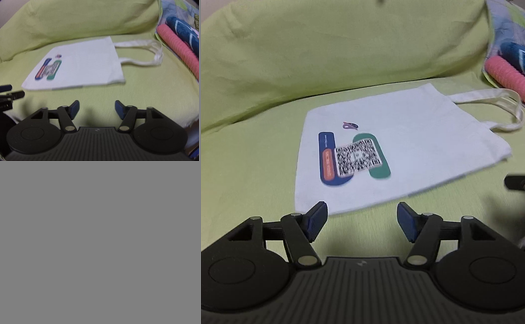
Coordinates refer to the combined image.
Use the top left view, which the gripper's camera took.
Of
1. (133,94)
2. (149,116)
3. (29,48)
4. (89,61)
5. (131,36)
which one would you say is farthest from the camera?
(29,48)

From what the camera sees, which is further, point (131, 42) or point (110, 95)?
point (131, 42)

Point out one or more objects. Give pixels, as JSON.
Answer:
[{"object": "pink roll", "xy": [177, 52]}]

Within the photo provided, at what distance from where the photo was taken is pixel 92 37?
557mm

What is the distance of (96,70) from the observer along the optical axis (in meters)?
0.279

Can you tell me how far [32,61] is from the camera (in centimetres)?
43.6

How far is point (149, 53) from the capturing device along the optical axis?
316 millimetres

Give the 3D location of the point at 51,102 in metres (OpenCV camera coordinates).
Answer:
(-0.114, 0.054, 0.218)

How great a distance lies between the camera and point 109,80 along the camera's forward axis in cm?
23.8

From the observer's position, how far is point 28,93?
0.258 m

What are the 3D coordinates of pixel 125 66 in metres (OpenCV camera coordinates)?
(0.089, -0.046, 0.279)

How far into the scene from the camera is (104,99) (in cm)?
21.0

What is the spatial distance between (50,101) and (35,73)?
19.4 centimetres

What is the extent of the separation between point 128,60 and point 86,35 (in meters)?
0.423

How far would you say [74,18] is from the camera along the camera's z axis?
0.508m

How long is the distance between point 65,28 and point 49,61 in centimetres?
31.6

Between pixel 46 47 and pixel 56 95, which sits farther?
pixel 46 47

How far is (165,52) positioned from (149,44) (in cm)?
12.3
